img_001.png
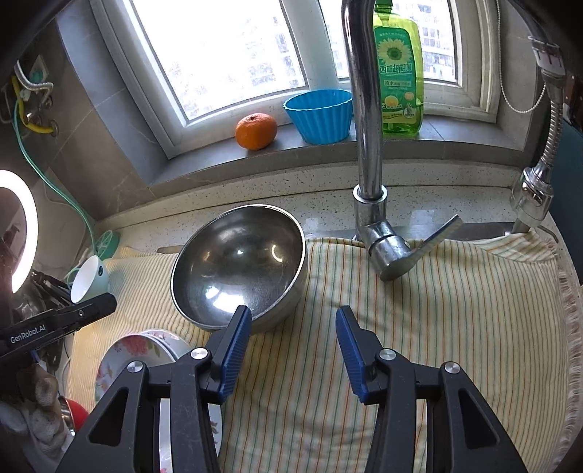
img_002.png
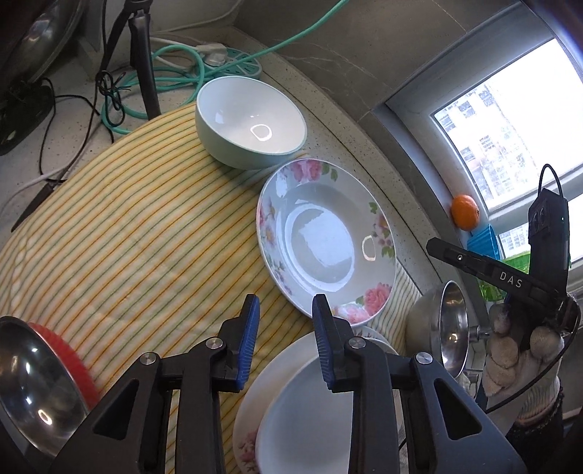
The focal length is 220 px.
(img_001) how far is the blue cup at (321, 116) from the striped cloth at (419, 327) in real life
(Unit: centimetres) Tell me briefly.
Estimated: 29.0 centimetres.
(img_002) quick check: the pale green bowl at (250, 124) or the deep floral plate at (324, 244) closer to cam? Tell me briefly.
The nearer one is the pale green bowl.
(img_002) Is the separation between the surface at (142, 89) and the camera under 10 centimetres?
nope
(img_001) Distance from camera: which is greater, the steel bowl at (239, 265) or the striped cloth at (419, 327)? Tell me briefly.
The steel bowl sits farther back.
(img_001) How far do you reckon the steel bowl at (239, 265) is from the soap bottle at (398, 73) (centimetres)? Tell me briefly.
Just about 33.6 centimetres.
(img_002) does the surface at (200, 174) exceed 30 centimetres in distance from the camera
nope
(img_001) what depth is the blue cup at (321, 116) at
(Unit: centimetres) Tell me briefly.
27.1 centimetres or so.
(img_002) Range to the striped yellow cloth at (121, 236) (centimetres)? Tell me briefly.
14.8 centimetres from the camera.
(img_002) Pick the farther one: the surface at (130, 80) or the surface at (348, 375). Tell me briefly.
The surface at (130, 80), I'd say.
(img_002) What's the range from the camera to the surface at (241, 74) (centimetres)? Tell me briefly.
That's 27.7 centimetres.
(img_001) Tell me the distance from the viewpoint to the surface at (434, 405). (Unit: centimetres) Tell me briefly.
It's 5.6 centimetres away.
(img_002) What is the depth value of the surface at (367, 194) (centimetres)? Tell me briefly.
The camera is 26.5 centimetres from the surface at (367, 194).
